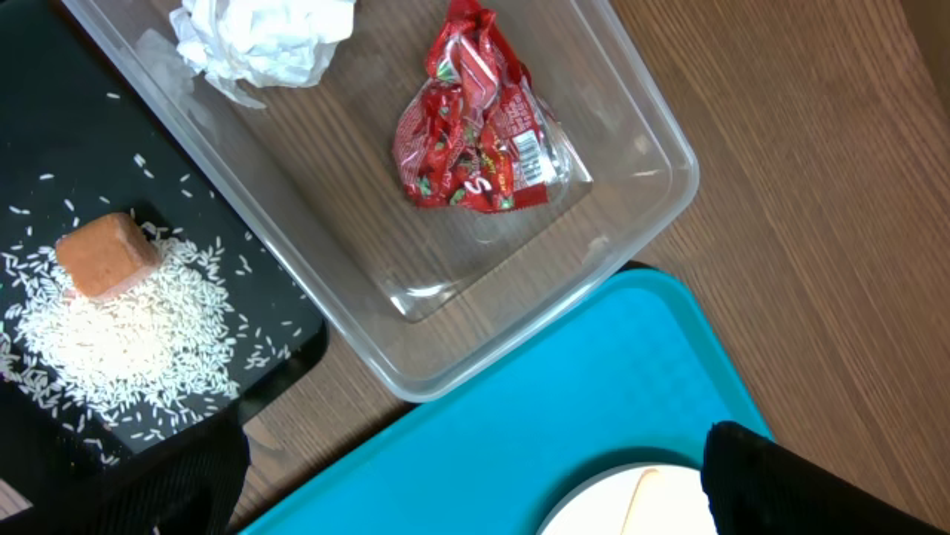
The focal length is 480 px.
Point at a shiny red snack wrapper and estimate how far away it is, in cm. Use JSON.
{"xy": [480, 164], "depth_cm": 28.7}
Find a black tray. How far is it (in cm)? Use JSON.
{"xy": [77, 133], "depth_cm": 27.2}
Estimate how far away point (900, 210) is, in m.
0.374
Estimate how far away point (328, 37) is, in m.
0.233
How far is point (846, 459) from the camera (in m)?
0.398
